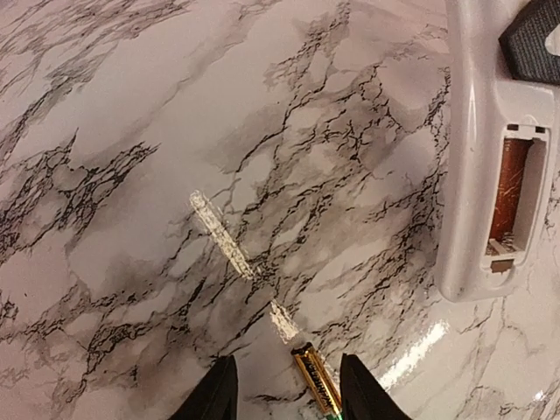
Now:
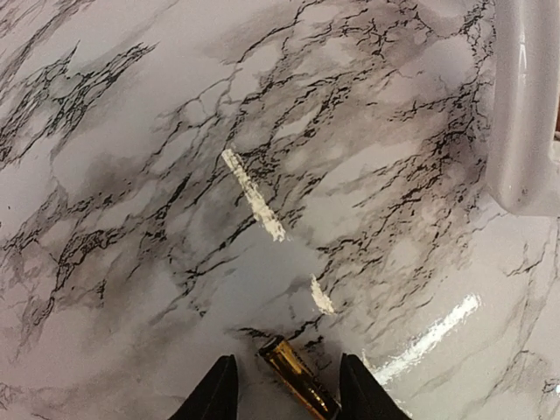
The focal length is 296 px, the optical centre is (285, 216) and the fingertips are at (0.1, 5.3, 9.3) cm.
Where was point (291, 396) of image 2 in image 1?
out of view
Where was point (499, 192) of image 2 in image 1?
[441, 289]
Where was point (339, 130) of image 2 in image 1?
[325, 236]
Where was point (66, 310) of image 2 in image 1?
[99, 390]
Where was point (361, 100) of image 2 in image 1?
[342, 206]
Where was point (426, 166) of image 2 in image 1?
[394, 258]
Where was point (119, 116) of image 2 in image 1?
[131, 219]
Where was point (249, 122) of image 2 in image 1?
[251, 231]
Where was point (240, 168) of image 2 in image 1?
[247, 272]
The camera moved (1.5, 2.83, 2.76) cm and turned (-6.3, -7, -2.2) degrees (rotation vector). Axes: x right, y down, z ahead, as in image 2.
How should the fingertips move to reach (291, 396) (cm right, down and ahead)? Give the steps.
Match in image 1: out of view, so can't triangulate
Depth by eye ≈ 9.4 cm
Right of the camera ≈ 0.2 cm
Down from the camera ≈ 6.6 cm
From the fingertips = (right, down, depth) − fingertips = (0.2, 6.6, 9.4) − (0.1, 5.3, 9.3) = (0.1, 1.3, 0.1) cm
Is that point where the fingertips would close? maybe
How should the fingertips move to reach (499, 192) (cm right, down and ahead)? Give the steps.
Match in image 1: (441, 289)
Lens distortion: too large to triangulate
Depth by eye ≈ 7.4 cm
Right of the camera ≈ 6.5 cm
Down from the camera ≈ -0.7 cm
From the fingertips = (right, down, depth) − fingertips = (6.5, -0.7, 7.4) − (0.1, 5.3, 9.3) = (6.4, -6.0, -1.9) cm
Is that point where the fingertips would close? no
